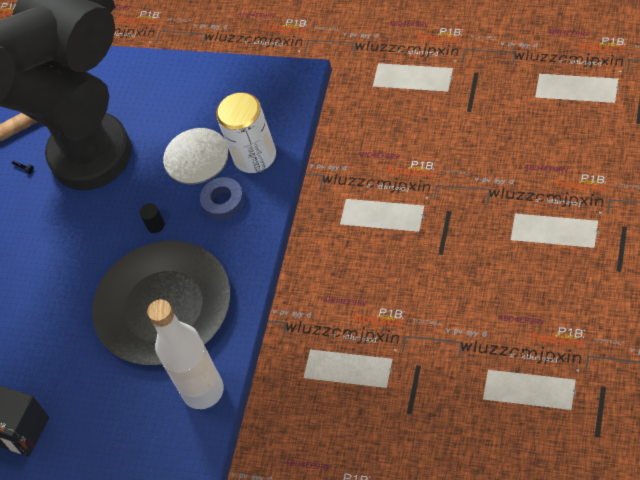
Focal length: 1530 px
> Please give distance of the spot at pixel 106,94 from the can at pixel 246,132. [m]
~0.22 metres
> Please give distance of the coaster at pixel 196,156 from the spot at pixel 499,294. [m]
~0.97 metres
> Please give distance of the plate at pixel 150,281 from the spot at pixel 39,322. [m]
~0.17 metres
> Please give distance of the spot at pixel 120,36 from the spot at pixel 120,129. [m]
~1.33 metres
